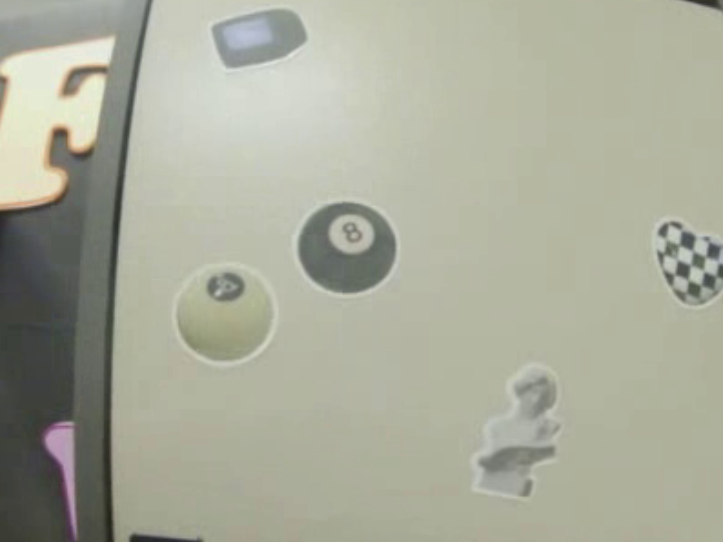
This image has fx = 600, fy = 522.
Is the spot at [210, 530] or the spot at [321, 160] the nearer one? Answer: That's the spot at [210, 530].
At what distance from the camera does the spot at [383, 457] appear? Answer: Its depth is about 23.1 cm.
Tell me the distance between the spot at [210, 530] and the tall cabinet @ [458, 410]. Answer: approx 11.9 cm
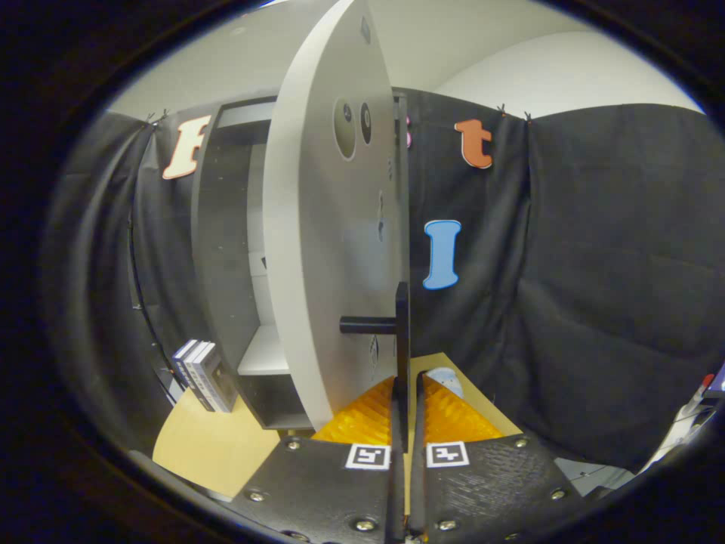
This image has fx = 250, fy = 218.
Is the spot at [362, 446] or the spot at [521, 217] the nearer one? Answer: That's the spot at [362, 446].
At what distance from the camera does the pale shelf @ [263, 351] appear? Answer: Its depth is about 53.2 cm.
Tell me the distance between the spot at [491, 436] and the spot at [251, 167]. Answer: approx 82.4 cm
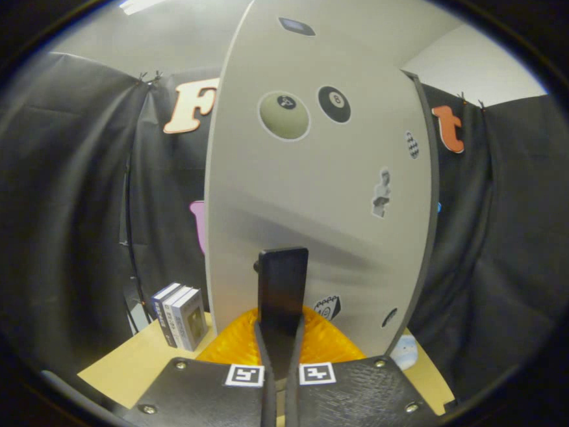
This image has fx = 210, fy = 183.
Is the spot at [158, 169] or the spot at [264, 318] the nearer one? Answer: That's the spot at [264, 318].
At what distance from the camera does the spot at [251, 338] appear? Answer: Its depth is about 9.1 cm.
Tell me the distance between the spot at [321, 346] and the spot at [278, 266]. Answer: approx 5.4 cm
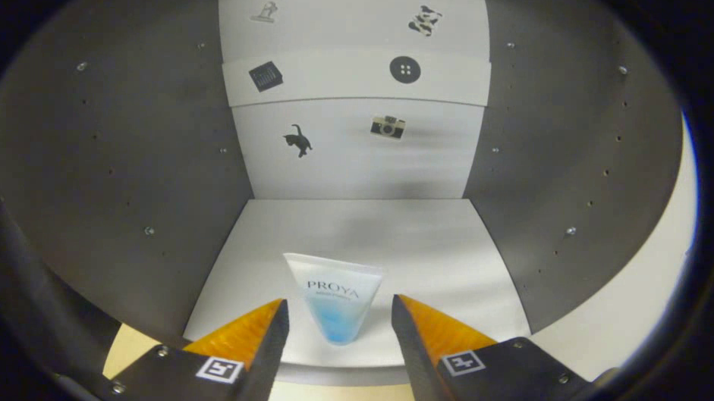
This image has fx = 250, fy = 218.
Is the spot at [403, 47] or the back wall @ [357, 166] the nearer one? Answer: That's the spot at [403, 47].
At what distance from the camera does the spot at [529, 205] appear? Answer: Its depth is about 21.3 cm.
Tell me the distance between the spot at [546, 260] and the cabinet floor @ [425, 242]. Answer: approx 14.6 cm
